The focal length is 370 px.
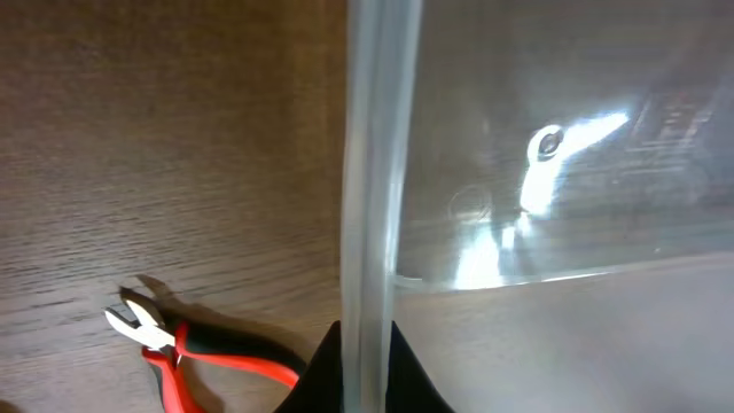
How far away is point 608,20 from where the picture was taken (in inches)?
5.59

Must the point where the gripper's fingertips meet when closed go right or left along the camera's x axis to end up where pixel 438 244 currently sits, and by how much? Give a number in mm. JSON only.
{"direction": "right", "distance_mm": 36}

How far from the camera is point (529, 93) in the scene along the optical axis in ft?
0.496

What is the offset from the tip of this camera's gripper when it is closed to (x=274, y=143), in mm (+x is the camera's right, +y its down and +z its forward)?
(-35, -58, 48)

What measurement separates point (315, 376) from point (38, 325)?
6.78 inches

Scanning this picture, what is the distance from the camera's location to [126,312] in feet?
0.546

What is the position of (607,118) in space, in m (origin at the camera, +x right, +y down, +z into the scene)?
(0.106, -0.039, 0.163)

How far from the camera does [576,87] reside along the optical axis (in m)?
0.154

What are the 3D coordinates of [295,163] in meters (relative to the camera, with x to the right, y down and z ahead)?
(-0.029, -0.018, 0.149)

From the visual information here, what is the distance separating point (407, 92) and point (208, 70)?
0.072 meters

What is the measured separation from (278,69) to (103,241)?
101 mm

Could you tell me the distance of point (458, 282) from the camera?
0.648ft

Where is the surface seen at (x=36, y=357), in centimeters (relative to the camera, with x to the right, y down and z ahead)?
(-15.6, 7.0, 17.3)

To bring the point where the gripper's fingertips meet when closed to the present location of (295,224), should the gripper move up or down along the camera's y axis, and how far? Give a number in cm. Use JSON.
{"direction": "up", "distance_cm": 2.6}

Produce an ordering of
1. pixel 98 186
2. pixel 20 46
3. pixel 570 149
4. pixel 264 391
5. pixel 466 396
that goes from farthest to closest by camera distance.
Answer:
pixel 466 396
pixel 264 391
pixel 570 149
pixel 98 186
pixel 20 46

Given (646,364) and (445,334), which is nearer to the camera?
(445,334)

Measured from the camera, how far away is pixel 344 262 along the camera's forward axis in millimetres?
178

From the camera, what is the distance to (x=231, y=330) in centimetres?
18.6

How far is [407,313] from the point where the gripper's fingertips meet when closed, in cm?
11.2

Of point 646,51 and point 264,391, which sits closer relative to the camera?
point 646,51

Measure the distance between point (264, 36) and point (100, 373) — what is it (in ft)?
0.600

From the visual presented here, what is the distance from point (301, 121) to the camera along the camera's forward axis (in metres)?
0.141

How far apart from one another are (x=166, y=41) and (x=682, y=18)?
0.194m

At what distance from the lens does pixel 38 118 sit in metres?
0.125

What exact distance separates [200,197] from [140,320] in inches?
2.60

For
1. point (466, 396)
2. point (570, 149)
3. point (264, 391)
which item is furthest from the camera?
point (466, 396)

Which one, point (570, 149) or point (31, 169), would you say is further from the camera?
point (570, 149)
